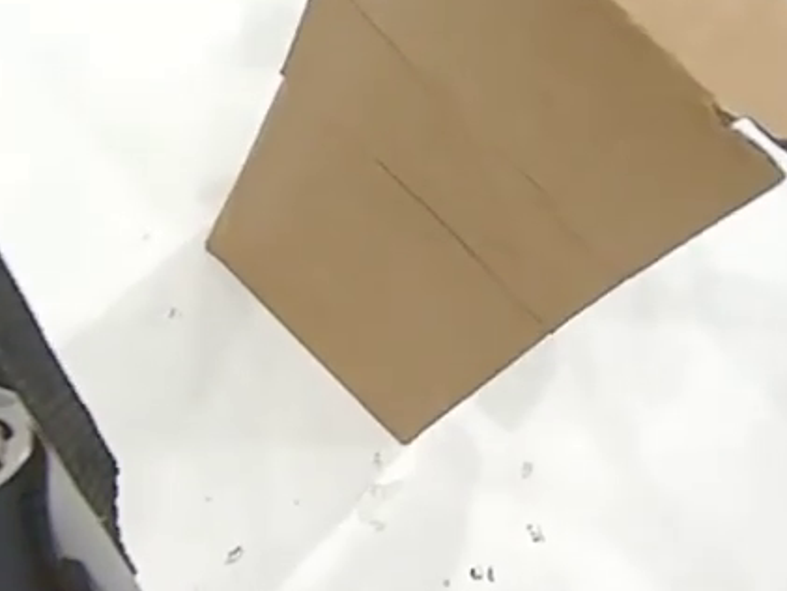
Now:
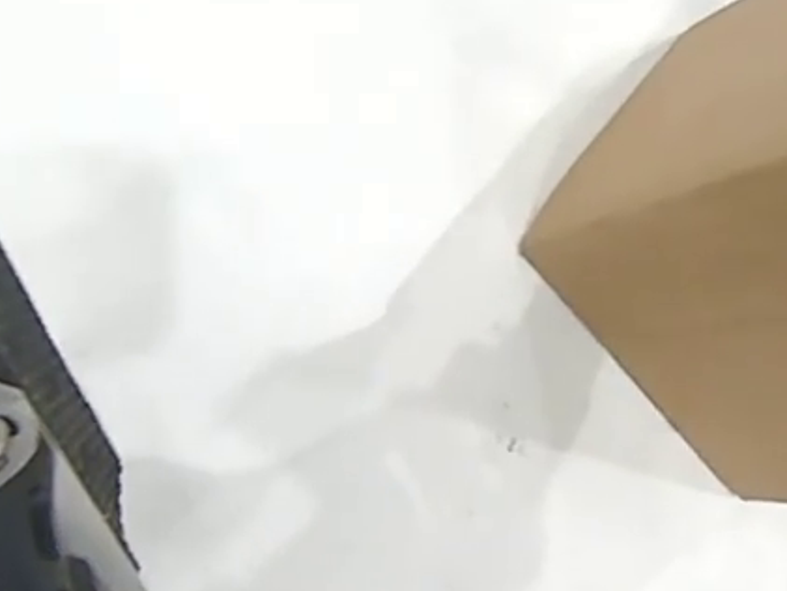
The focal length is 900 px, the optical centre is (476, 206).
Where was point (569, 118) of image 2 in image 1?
[185, 96]
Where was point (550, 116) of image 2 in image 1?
[169, 97]
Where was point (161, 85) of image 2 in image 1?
out of view
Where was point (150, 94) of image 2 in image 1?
out of view
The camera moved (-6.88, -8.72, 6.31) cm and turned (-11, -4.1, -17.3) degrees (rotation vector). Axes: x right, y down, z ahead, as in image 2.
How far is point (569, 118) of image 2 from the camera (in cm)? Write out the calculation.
Match in image 1: (185, 96)
Lens distortion: small
Corrected for the turn = (185, 96) rotated by (11, 4.1, 17.3) degrees = (314, -156)
Shift in y = -156 - 118 = -274 px
Pixels from centre = -156 - 206 = -362 px
Depth = (focal length * move down - pixels from centre * move ahead) / shift = (900 * (-8.72) - (-362) * 6.31) / (-274) = (-7848 - (-2284.22)) / (-274) = -5563.78 / (-274) = 20.3 cm
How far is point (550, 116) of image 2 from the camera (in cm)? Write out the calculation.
Match in image 1: (169, 97)
Lens distortion: small
Corrected for the turn = (169, 97) rotated by (11, 4.1, 17.3) degrees = (298, -159)
Shift in y = -159 - 116 = -275 px
Pixels from centre = -159 - 206 = -365 px
Depth = (focal length * move down - pixels from centre * move ahead) / shift = (900 * (-8.72) - (-365) * 6.31) / (-275) = (-7848 - (-2303.15)) / (-275) = -5544.85 / (-275) = 20.2 cm
